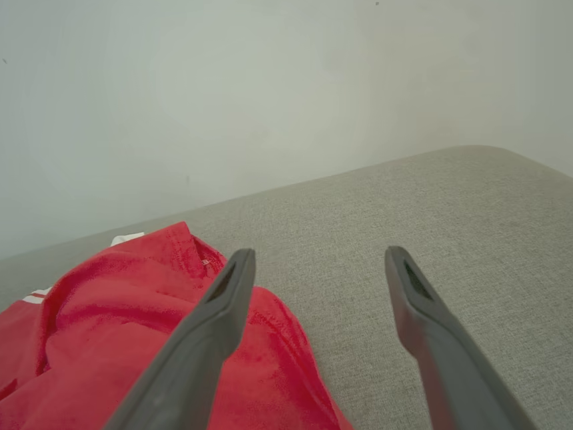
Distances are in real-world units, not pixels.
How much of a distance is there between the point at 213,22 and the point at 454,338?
568mm

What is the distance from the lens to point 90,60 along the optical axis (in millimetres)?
542

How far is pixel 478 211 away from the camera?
0.281 metres

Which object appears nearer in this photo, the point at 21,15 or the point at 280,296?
the point at 280,296

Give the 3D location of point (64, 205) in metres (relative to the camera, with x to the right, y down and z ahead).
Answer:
(-0.390, -0.014, 0.630)

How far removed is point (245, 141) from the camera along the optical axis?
1.934ft

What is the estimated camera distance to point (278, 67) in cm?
54.5

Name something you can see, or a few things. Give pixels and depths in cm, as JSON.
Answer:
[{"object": "red cloth", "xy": [105, 331], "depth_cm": 20.2}]

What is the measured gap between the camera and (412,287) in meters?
0.086

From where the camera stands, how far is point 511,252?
22.4 cm

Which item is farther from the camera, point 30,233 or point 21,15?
point 30,233

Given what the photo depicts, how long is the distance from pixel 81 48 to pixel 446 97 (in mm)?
579

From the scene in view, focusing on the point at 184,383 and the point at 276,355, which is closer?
the point at 184,383

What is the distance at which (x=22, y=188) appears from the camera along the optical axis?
0.616 meters

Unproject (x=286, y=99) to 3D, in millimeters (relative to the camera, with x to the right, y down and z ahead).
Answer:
(3, -189, 564)

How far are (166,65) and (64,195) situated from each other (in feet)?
0.961

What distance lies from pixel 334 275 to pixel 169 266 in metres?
0.131

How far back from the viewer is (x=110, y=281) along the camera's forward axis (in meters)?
0.234
